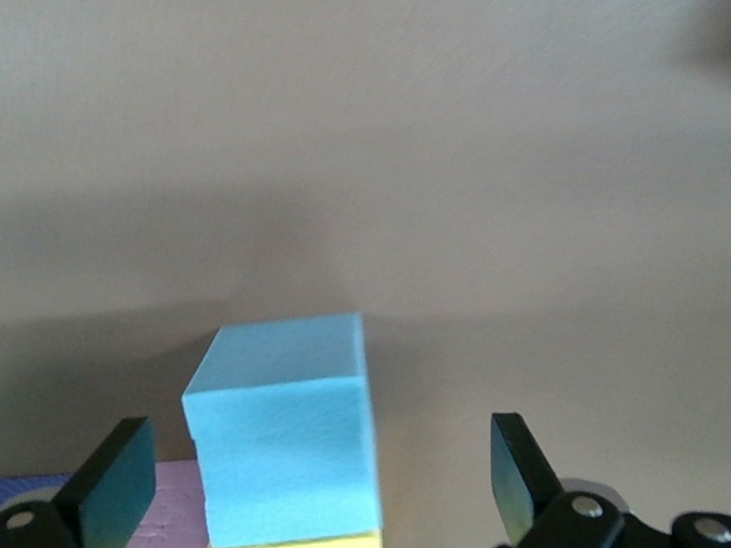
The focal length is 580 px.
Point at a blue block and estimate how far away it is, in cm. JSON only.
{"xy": [276, 399], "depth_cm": 18.6}
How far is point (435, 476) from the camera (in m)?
0.261
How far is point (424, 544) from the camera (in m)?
0.268
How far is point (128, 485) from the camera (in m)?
0.132
